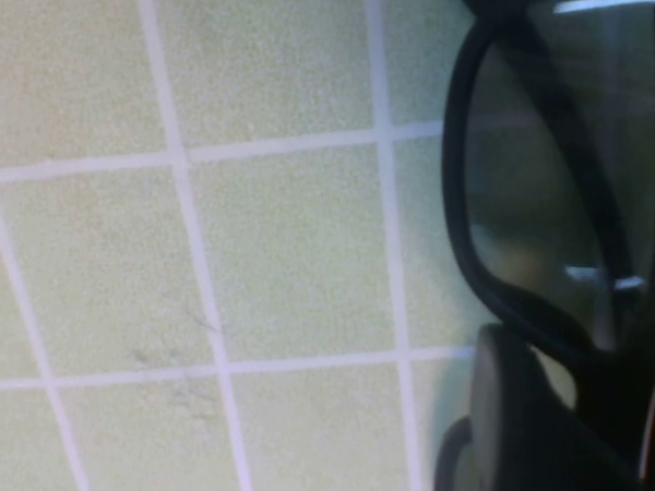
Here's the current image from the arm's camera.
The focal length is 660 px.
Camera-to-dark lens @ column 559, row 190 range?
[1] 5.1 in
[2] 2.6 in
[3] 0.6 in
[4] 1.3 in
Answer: 1
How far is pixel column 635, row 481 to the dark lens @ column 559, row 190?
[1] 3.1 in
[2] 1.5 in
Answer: 1
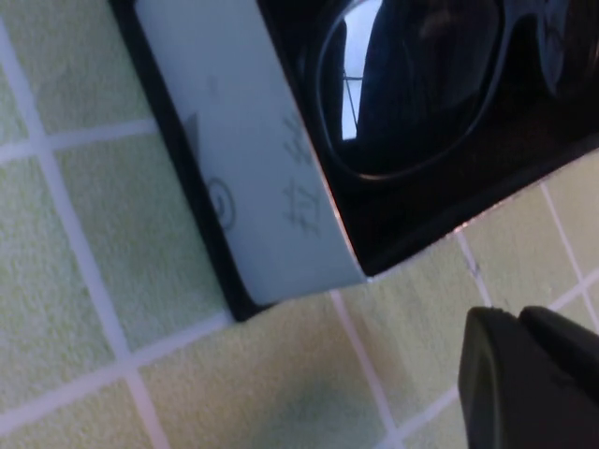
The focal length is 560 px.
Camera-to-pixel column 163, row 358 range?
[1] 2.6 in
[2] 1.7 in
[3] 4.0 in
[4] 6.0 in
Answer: 3
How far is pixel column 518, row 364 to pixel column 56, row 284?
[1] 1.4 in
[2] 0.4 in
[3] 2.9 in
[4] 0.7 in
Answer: 3
